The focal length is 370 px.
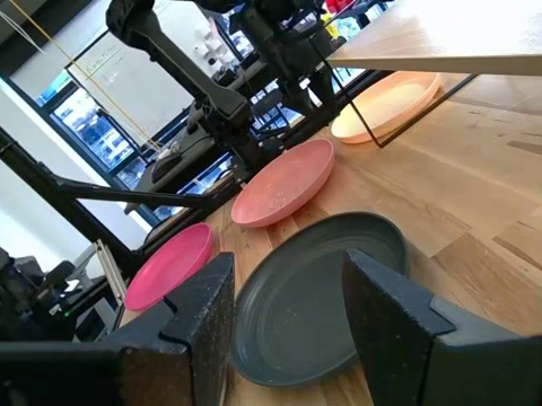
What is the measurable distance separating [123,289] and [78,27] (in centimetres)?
285.2

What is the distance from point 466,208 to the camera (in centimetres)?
33.9

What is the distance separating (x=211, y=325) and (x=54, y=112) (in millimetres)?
3564

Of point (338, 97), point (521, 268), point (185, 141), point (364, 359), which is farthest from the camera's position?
point (185, 141)

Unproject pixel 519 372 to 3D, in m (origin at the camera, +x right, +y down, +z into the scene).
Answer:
(0.030, 0.020, 0.045)

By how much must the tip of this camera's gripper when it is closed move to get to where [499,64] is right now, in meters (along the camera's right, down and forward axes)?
(0.115, -0.092, 0.088)

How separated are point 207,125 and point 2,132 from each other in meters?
0.378

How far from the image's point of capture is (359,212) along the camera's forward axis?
0.387m

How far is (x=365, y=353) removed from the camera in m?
0.089

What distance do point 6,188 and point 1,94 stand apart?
0.870 meters

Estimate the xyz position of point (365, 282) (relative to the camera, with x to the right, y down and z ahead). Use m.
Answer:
(0.022, 0.019, 0.088)

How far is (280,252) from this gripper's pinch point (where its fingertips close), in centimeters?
32.3

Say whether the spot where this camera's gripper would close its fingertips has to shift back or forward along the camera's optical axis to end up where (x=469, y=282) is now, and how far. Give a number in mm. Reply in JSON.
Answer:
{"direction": "forward", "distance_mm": 170}

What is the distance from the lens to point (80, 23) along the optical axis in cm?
277.5

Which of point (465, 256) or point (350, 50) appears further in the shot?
point (350, 50)

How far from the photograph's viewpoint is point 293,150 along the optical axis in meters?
0.677

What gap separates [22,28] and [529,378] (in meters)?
3.598

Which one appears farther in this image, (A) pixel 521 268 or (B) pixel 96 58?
(B) pixel 96 58

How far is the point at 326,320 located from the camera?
33.0 centimetres

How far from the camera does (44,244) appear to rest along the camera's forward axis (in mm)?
2601

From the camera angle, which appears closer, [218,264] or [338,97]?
[218,264]

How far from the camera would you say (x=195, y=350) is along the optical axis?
0.201 ft

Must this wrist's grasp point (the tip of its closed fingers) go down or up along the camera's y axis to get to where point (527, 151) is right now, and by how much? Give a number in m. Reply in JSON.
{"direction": "up", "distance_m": 0.066}

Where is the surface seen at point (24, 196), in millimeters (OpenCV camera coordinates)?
(-1792, -45, 2560)

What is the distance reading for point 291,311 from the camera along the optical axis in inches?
14.44

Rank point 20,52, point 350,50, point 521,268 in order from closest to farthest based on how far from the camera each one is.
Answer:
point 521,268, point 350,50, point 20,52

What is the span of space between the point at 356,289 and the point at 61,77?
3.479m
